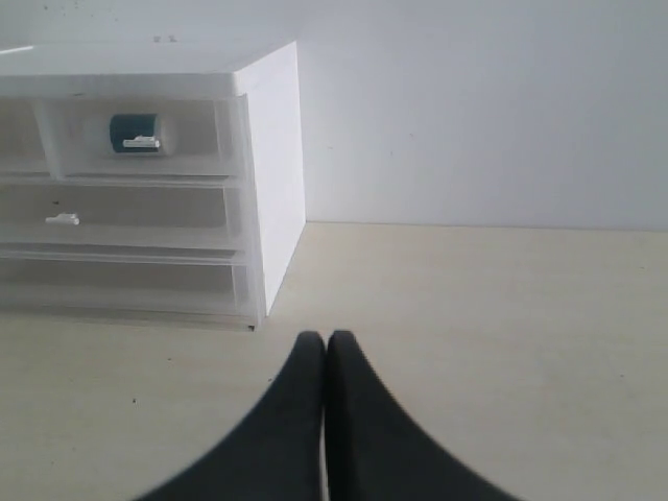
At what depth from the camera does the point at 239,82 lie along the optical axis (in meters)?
0.41

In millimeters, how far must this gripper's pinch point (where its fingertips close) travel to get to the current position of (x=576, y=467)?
289

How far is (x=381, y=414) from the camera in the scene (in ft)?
0.27

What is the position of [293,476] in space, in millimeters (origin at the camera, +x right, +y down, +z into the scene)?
(-5, 30, 63)

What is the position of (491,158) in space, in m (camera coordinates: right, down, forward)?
(0.196, -0.088, 0.640)

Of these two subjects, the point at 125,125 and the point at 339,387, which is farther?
the point at 125,125

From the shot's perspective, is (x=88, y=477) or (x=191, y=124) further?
(x=191, y=124)

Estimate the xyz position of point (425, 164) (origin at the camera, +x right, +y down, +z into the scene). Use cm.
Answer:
(11.8, -8.2, 65.4)

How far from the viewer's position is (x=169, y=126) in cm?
43.7

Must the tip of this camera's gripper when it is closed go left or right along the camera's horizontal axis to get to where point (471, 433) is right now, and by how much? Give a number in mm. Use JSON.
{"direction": "right", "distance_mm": 97}

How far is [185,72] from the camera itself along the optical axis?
0.40m

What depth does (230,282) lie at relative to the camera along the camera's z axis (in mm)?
486

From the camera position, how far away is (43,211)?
0.48 m

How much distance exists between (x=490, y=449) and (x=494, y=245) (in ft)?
1.07

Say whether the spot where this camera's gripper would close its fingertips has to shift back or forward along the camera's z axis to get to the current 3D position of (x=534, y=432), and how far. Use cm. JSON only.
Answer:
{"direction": "forward", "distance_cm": 23.9}

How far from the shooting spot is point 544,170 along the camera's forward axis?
638 millimetres

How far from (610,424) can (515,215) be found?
344 mm

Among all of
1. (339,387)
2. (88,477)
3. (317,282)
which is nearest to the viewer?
(339,387)

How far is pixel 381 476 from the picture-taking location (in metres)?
0.06

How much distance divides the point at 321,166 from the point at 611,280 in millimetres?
359

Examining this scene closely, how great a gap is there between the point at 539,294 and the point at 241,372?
305 mm

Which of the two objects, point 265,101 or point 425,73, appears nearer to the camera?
point 265,101

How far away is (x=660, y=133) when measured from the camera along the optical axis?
60.1 cm

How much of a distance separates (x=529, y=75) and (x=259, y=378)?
446 mm

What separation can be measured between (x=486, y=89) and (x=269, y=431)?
1.953 ft

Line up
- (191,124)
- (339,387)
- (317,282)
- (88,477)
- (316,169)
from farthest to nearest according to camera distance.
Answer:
(316,169) → (317,282) → (191,124) → (88,477) → (339,387)

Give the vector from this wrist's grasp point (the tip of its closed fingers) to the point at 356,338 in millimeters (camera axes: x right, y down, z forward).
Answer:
(22, 67, 346)
